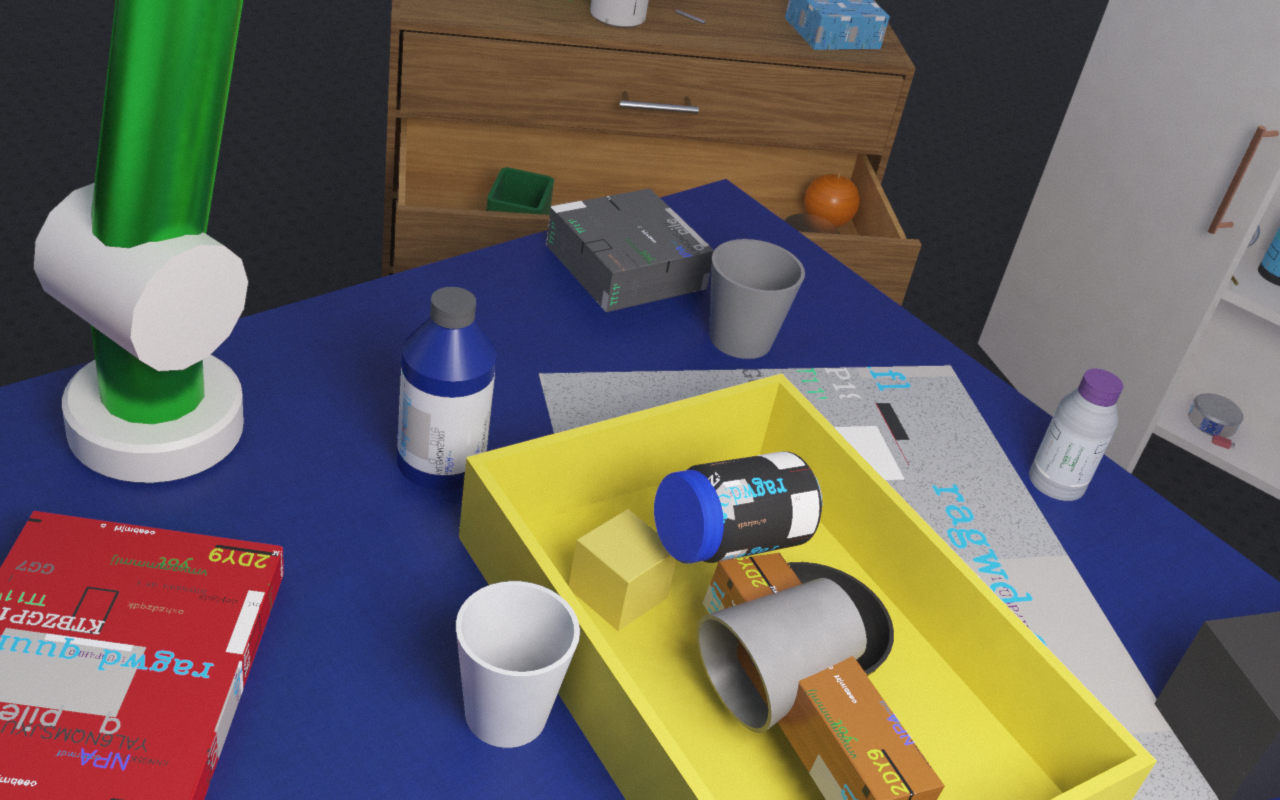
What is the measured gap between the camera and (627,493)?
3.274 feet

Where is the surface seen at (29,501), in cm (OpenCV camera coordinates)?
(-40.8, 6.8, 90.9)

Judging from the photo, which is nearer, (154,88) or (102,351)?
(154,88)

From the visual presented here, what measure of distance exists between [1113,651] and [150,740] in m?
0.635

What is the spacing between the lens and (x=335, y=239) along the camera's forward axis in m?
2.417

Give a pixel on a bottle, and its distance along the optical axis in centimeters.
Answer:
[445,393], 92.0 centimeters

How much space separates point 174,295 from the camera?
0.859m

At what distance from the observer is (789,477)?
2.845ft

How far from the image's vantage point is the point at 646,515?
3.225 ft

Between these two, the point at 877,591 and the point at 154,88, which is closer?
the point at 154,88

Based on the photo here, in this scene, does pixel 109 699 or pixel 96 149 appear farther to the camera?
pixel 96 149

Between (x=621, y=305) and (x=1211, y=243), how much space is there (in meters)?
1.112

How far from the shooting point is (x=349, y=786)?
778mm

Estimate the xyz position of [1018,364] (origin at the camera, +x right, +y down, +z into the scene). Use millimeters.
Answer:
(657, -62, 2358)

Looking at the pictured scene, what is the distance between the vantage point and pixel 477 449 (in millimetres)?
969

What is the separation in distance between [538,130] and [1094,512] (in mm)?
1057

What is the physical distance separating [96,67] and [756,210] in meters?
1.930

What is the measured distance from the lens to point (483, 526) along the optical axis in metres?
0.897
